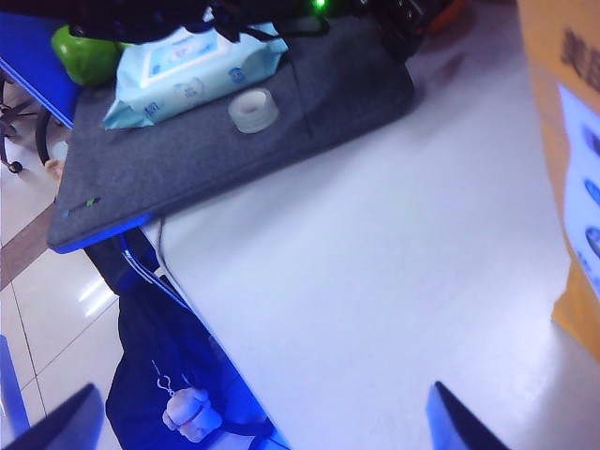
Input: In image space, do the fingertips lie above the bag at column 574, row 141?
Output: No.
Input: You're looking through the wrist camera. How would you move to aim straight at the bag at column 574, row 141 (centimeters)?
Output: Go 7.5 cm to the right and 4.4 cm up.
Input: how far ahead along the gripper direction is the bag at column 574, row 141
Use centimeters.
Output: Approx. 4.1 cm.
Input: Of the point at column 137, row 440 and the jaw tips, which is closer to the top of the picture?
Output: The jaw tips are nearer the top of the picture than the point at column 137, row 440.
